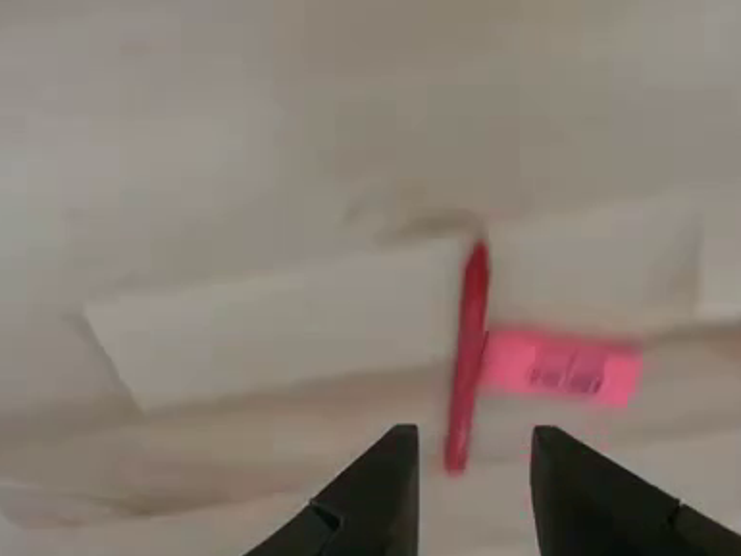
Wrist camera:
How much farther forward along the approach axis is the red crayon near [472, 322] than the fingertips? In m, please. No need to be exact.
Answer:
0.08 m
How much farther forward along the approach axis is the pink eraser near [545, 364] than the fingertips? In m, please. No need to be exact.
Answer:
0.09 m
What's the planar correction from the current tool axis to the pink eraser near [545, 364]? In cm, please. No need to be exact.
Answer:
right: 3 cm / down: 2 cm
